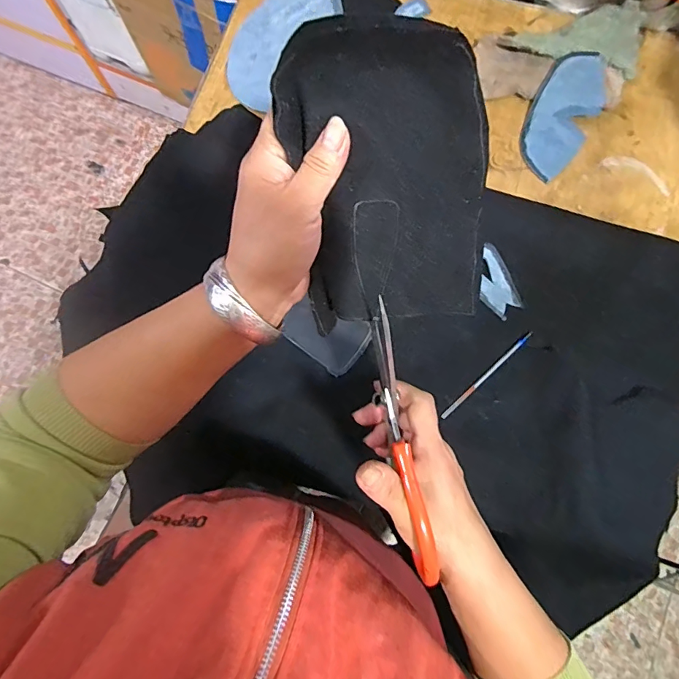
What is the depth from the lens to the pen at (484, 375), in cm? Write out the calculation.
Opposite edges: (441, 418), (531, 332)
Real size parallel to the image plane ≈ 12.6 cm
Size in the image = √((531 - 441)² + (418 - 332)²) = 124 px
Focal length ≈ 450 px
Distance = focal length · real size / size in the image = 450 · 12.6 / 124 = 45.7 cm
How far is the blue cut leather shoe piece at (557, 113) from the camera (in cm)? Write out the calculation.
Opposite edges: (598, 53), (531, 170)
Real size parallel to the image plane ≈ 15.5 cm
Size in the image = √((598 - 531)² + (170 - 53)²) = 135 px
Distance = focal length · real size / size in the image = 450 · 15.5 / 135 = 51.7 cm
